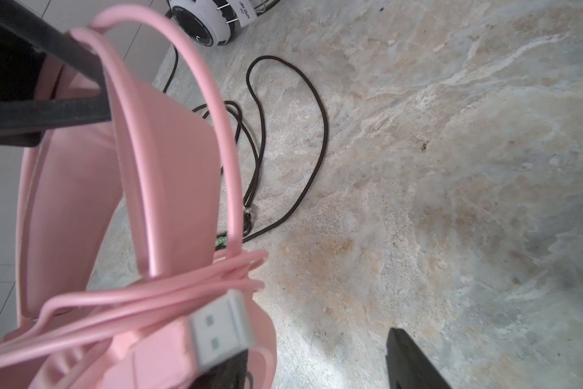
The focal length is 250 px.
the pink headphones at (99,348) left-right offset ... 7 centimetres left
